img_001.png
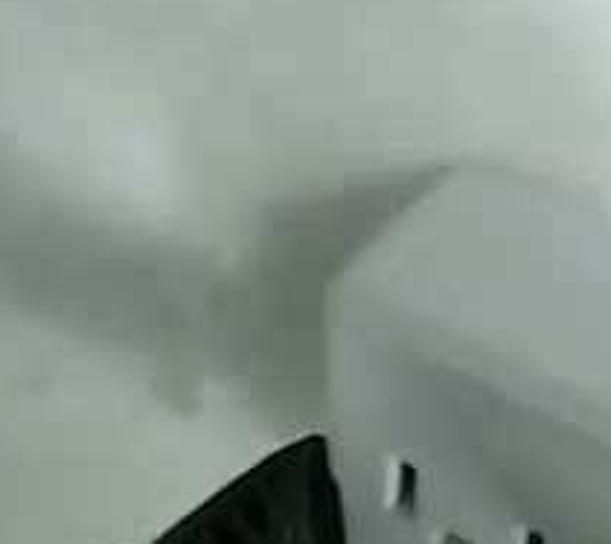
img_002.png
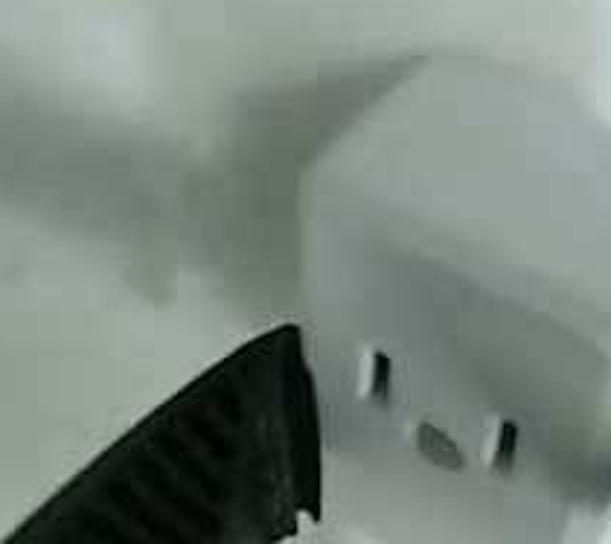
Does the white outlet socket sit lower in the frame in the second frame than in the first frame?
No
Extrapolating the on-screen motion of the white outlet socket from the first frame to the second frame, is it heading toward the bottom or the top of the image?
The top
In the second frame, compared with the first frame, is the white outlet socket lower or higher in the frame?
Higher
